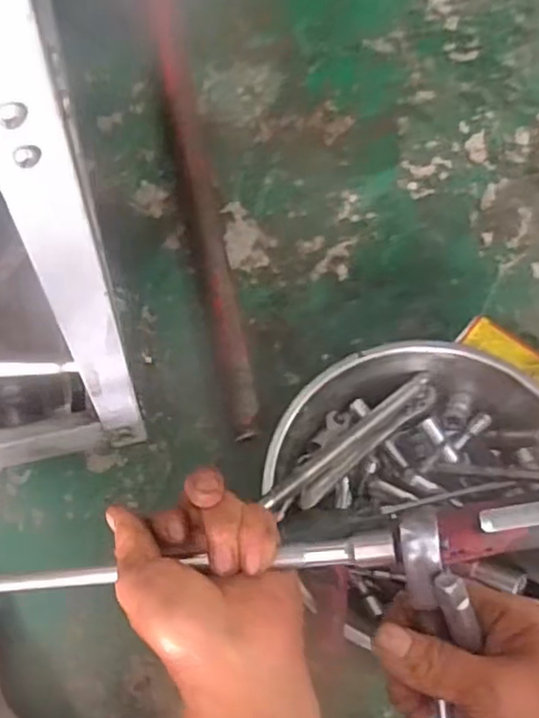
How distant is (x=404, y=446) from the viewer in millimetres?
652

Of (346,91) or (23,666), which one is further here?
(346,91)

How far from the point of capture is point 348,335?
72.7 centimetres

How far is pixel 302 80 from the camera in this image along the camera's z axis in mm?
834

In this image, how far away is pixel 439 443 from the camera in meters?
0.644

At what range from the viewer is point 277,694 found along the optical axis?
27.2 cm

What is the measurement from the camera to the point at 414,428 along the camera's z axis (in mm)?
662

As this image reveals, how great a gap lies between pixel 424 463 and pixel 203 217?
33.0 centimetres

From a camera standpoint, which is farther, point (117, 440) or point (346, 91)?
point (346, 91)

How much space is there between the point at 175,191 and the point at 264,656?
58.5 cm

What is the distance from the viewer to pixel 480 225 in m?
0.789

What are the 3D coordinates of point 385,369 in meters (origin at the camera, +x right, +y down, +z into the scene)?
(0.103, 0.016, 0.663)

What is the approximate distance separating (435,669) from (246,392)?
0.412m

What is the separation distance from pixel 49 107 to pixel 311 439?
0.436 metres

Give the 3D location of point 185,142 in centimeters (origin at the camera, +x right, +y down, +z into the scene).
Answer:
(-9.1, -21.2, 75.9)

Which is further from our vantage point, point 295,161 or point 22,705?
point 295,161

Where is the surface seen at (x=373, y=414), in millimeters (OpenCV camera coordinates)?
(91, 55, 643)

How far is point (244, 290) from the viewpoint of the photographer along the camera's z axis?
29.70 inches

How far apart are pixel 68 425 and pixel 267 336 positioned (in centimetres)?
27.0

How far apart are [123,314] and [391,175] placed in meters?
0.310

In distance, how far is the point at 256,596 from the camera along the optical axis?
304mm
